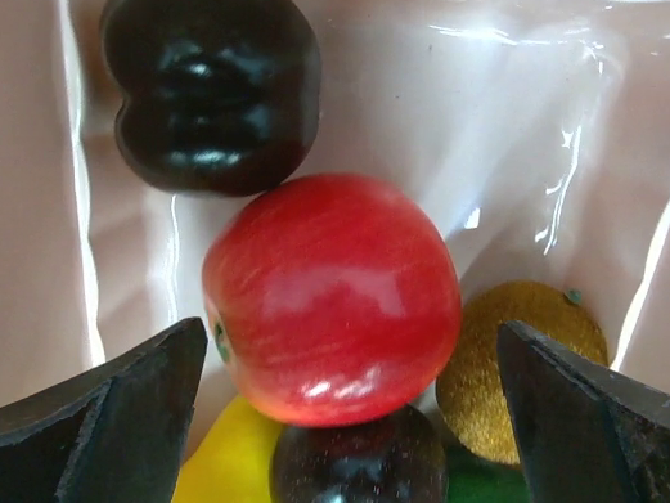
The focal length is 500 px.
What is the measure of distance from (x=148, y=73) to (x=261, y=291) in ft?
0.201

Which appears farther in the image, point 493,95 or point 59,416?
point 493,95

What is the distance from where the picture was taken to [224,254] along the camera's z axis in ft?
0.466

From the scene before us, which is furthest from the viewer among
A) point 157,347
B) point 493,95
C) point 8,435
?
point 493,95

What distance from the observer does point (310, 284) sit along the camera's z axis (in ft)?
0.427

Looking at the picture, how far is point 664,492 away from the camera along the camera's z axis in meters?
0.068

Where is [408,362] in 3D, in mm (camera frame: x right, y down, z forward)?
(20, 30, 137)

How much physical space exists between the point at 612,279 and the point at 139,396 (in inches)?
6.61

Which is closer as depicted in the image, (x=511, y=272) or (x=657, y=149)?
(x=657, y=149)

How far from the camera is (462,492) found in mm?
189

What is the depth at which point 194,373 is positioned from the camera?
0.141 m

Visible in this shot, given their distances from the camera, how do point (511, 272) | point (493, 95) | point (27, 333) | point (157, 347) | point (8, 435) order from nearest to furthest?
point (8, 435) → point (157, 347) → point (27, 333) → point (493, 95) → point (511, 272)

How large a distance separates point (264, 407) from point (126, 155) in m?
0.082

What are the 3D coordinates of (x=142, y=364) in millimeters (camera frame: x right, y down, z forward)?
(-42, 25, 109)

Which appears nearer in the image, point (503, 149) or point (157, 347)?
point (157, 347)

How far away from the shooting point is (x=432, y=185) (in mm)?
192

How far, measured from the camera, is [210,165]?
13.7 centimetres

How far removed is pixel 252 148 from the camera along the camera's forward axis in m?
0.138

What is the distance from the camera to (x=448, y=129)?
184 millimetres

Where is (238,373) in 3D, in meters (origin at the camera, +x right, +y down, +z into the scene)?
(-0.028, 0.036, 0.146)

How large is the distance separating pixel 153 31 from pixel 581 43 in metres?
0.142

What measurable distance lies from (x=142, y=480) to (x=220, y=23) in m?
0.106

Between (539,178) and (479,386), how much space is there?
83mm
